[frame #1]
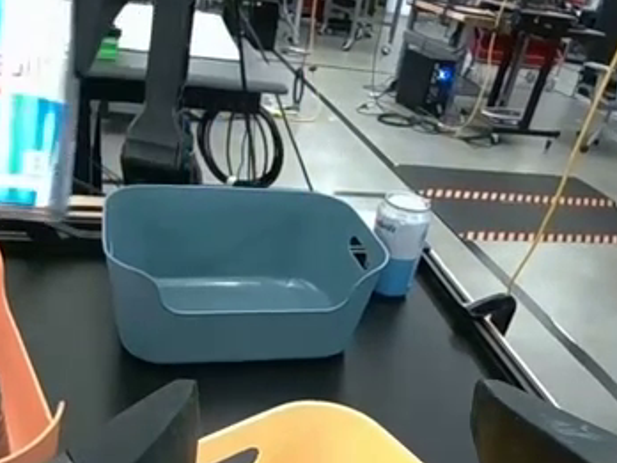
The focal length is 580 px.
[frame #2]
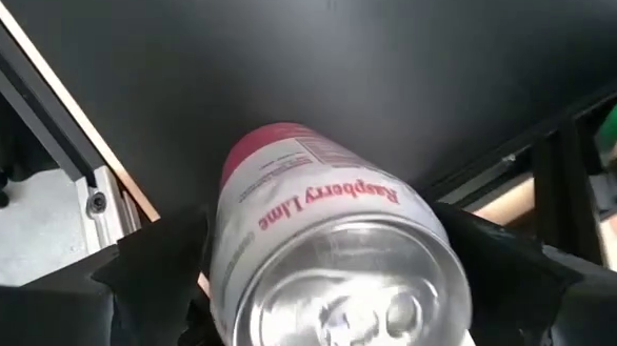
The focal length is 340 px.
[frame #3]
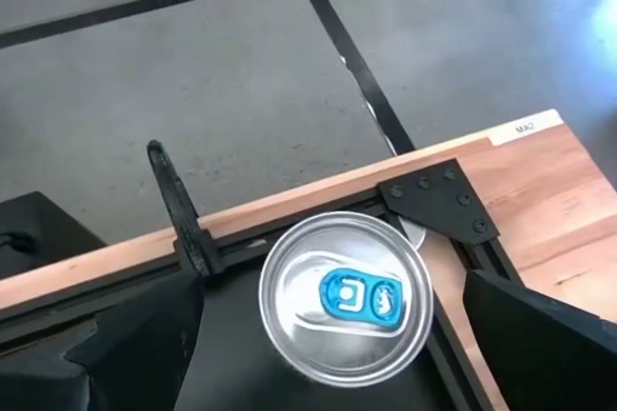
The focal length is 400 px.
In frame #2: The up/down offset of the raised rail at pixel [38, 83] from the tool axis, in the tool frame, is 1.2 inches up.
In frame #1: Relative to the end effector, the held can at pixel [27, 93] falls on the left.
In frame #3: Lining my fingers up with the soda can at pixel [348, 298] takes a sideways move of 0.2 inches right.
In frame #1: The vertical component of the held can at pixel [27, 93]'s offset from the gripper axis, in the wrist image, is 2.2 inches up.
